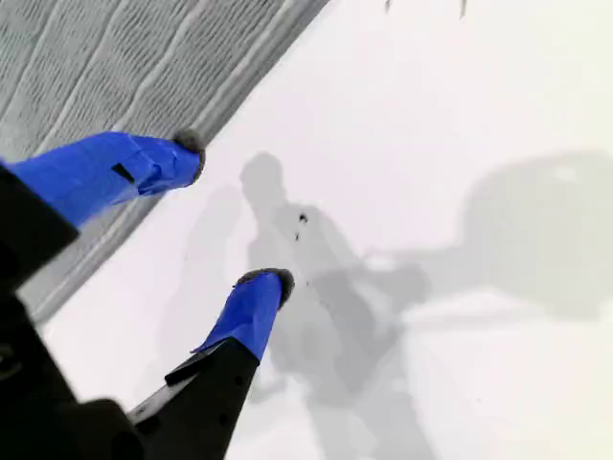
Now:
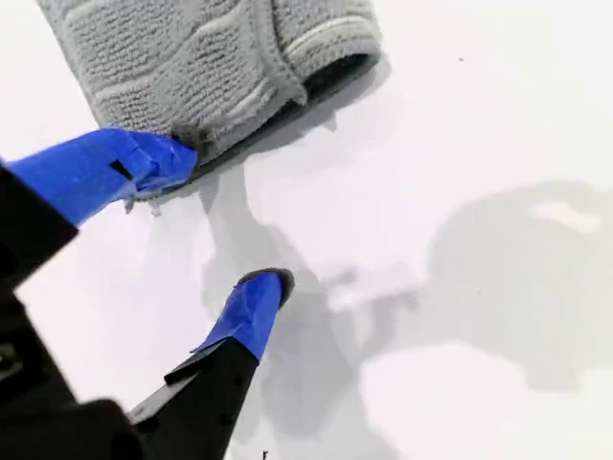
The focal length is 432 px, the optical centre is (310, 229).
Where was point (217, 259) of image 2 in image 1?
[107, 373]
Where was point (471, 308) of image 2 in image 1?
hidden
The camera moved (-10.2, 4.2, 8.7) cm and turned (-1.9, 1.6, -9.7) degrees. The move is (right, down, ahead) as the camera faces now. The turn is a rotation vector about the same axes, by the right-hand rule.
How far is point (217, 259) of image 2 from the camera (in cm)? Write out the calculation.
Match in image 1: (107, 373)
Lens distortion: small
Without the rotation = (107, 373) rotated by (1.9, -1.6, 9.7) degrees = (74, 322)
Shift in x = 74 − 217 = -143 px
Pixels from centre = 74 − 310 = -236 px
Depth = (focal length × move right − pixels from centre × move ahead) ÷ shift = (432 × (-10.2) − (-236) × 8.7) ÷ (-143) = (-4406.4 − (-2053.2)) ÷ (-143) = -2353.2 ÷ (-143) = 16.5 cm
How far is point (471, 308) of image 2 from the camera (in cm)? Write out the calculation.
Match in image 1: hidden, so can't triangulate
Estimated depth ≈ 12.6 cm
